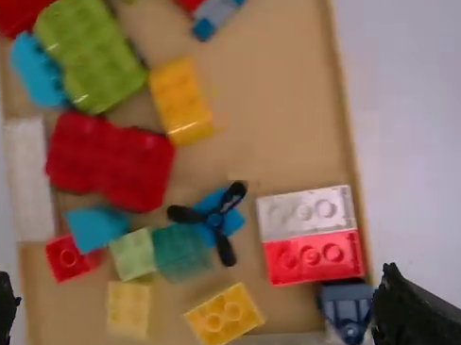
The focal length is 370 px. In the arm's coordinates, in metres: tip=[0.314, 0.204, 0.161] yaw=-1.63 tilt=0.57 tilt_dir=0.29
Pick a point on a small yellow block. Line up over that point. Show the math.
Small yellow block: at (230, 315)
Going straight down, the gripper lands at: (244, 226)
Error right in the picture ≈ -0.011 m
Error up in the picture ≈ -0.062 m
Picture right, in the arm's axes = (cos(yaw), sin(yaw)) = (cos(-1.63), sin(-1.63)) = (-0.059, -0.998)
Picture up, in the arm's axes = (-sin(yaw), cos(yaw)) = (0.998, -0.059)
Move = error right × picture right + error up × picture up = -0.011 × (-0.059, -0.998) + (-0.062) × (0.998, -0.059) = (-0.061, 0.015) m
Target = tip + move = (0.314, 0.204) + (-0.061, 0.015) = (0.253, 0.219) m
Distance to move = √((-0.061)² + 0.015²) = 0.063 m
Lined up before the move (within 0.02 m)? 0.063 ≥ 0.02, so no
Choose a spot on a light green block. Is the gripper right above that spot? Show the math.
Light green block: at (132, 252)
Going straight down, the gripper lands at: (244, 226)
Error right in the picture ≈ -0.082 m
Error up in the picture ≈ -0.019 m
Picture right, in the arm's axes = (cos(yaw), sin(yaw)) = (cos(-1.63), sin(-1.63)) = (-0.059, -0.998)
Picture up, in the arm's axes = (-sin(yaw), cos(yaw)) = (0.998, -0.059)
Move = error right × picture right + error up × picture up = -0.082 × (-0.059, -0.998) + (-0.019) × (0.998, -0.059) = (-0.014, 0.083) m
Target = tip + move = (0.314, 0.204) + (-0.014, 0.083) = (0.300, 0.287) m
Distance to move = √((-0.014)² + 0.083²) = 0.084 m
Lined up (within 0.02 m)? 0.084 ≥ 0.02, so no
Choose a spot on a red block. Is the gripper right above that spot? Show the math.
Red block: at (94, 156)
Going straight down, the gripper lands at: (244, 226)
Error right in the picture ≈ -0.108 m
Error up in the picture ≈ 0.052 m
Picture right, in the arm's axes = (cos(yaw), sin(yaw)) = (cos(-1.63), sin(-1.63)) = (-0.059, -0.998)
Picture up, in the arm's axes = (-sin(yaw), cos(yaw)) = (0.998, -0.059)
Move = error right × picture right + error up × picture up = -0.108 × (-0.059, -0.998) + 0.052 × (0.998, -0.059) = (0.058, 0.105) m
Target = tip + move = (0.314, 0.204) + (0.058, 0.105) = (0.372, 0.309) m
Distance to move = √(0.058² + 0.105²) = 0.120 m
Lined up (within 0.02 m)? 0.120 ≥ 0.02, so no
